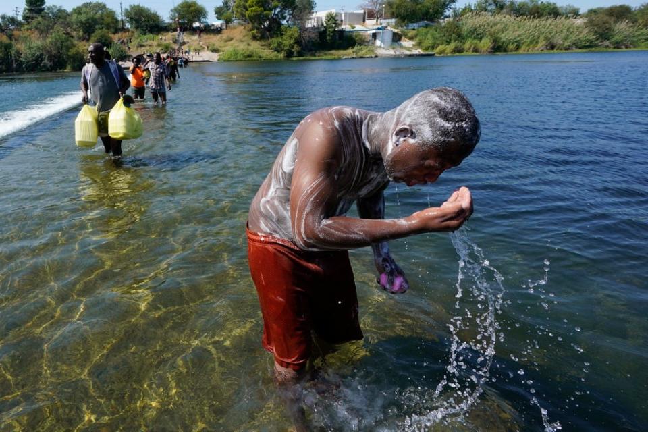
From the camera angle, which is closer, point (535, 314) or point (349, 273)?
point (349, 273)

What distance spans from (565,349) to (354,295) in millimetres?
2266

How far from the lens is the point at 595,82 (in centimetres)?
2609

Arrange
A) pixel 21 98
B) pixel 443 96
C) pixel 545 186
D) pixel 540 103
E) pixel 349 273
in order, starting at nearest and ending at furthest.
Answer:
pixel 443 96, pixel 349 273, pixel 545 186, pixel 540 103, pixel 21 98

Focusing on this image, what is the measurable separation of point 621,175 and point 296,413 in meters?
8.78

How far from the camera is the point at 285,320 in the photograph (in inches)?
97.1

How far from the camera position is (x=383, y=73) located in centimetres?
3956

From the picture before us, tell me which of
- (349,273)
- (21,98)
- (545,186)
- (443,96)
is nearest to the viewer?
(443,96)

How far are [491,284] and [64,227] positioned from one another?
5.34 meters

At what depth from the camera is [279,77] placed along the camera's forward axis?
35.8 meters

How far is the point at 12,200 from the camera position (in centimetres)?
695

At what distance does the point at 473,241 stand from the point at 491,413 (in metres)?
3.16

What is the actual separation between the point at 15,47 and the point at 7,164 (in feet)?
179

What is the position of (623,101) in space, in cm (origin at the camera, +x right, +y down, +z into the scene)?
(1205, -460, 1823)

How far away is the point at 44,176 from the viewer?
8.33 metres

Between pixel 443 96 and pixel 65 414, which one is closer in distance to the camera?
pixel 443 96

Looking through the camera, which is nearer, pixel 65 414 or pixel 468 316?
pixel 65 414

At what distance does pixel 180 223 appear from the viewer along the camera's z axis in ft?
20.2

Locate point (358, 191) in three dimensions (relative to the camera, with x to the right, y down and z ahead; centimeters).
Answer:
(18, -13, 240)

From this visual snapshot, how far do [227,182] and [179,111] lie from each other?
1012cm

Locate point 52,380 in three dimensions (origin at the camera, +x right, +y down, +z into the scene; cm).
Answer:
(-199, 121, 332)

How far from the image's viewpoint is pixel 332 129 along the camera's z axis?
2.00 m

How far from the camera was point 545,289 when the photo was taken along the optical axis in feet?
15.7
